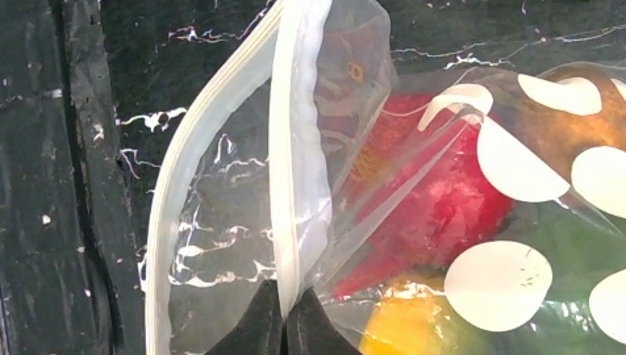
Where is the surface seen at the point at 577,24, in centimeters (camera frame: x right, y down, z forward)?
(13.1, -7.5, 29.1)

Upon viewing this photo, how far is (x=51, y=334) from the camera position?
0.342 m

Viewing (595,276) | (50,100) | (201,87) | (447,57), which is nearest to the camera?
(595,276)

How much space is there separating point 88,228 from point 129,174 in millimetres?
44

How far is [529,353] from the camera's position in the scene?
0.512 feet

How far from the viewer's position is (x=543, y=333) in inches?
6.14

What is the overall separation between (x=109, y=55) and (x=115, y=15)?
0.94 inches

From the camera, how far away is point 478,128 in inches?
6.80

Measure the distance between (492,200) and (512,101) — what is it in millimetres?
38

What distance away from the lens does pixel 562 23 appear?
0.292 meters

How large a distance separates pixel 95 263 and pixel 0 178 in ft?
0.270

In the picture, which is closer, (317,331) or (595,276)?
(317,331)

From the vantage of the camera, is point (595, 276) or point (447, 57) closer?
point (595, 276)

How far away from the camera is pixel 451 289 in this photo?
0.160 metres

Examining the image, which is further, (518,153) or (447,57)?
(447,57)

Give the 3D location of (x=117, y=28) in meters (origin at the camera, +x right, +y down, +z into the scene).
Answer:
(-0.115, -0.087, 0.337)

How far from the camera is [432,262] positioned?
16.2 centimetres

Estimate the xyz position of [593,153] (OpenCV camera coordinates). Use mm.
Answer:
(84, -7, 174)

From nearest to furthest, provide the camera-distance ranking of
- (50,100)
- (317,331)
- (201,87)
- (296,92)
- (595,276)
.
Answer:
(317,331)
(296,92)
(595,276)
(201,87)
(50,100)

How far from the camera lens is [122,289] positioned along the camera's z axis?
1.104 ft

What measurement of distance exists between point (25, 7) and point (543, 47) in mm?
301

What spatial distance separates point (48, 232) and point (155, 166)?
0.276 ft

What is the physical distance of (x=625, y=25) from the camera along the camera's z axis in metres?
0.287
